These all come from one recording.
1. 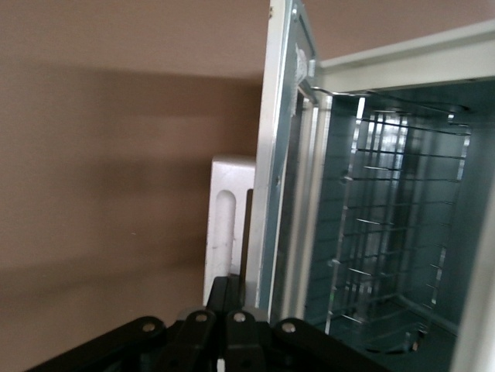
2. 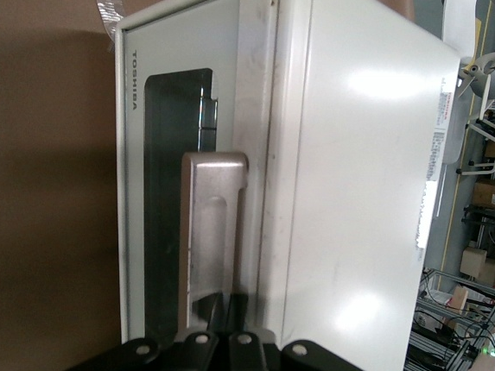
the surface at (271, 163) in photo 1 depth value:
12.8 cm
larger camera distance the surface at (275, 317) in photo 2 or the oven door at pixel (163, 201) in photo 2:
the oven door at pixel (163, 201) in photo 2
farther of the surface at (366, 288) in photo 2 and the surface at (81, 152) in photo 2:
the surface at (81, 152) in photo 2
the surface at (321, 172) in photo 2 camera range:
15.7 cm
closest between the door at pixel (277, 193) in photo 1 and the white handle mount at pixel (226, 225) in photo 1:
the door
